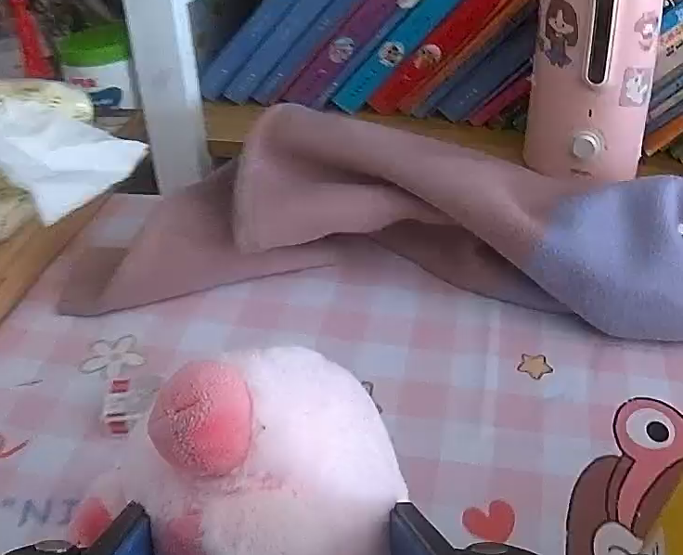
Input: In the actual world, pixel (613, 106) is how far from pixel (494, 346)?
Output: 0.18 meters
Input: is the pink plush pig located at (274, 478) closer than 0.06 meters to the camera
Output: nope
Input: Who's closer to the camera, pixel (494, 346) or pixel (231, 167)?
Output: pixel (494, 346)
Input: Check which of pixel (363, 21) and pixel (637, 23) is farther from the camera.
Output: pixel (363, 21)
